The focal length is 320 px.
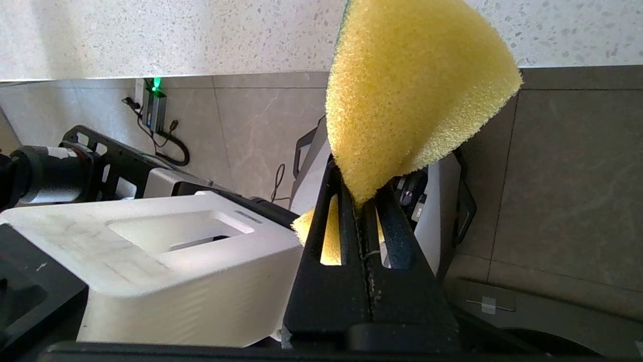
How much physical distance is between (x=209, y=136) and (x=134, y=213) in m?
1.400

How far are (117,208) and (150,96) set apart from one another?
1580mm

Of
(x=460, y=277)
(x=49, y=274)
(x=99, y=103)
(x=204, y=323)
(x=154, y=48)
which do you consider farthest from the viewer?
(x=99, y=103)

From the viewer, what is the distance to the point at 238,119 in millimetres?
1501

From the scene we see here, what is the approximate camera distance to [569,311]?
1.043 meters

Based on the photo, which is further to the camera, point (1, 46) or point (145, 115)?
point (145, 115)

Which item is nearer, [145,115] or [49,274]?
[49,274]

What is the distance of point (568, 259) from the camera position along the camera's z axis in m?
1.032

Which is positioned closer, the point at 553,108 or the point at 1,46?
the point at 1,46

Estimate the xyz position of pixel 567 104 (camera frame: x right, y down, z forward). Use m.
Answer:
(0.692, -0.219, 0.913)

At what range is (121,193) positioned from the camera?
509 mm

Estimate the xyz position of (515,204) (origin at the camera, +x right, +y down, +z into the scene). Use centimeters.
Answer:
(62.4, 7.5, 105.3)

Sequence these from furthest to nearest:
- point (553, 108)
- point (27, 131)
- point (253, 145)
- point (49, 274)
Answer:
1. point (27, 131)
2. point (253, 145)
3. point (553, 108)
4. point (49, 274)

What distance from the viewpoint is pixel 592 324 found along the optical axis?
1.002 metres

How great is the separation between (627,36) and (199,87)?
1609mm

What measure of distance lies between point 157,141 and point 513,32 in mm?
1894

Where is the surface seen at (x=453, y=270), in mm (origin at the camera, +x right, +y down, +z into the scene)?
(486, 333, 1215)

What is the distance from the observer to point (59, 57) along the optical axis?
17.81 inches

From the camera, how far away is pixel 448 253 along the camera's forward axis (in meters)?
1.018

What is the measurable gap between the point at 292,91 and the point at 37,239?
119.9cm

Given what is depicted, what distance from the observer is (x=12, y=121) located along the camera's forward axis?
8.110ft

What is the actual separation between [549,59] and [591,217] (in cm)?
103.7

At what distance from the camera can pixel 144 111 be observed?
1679 millimetres
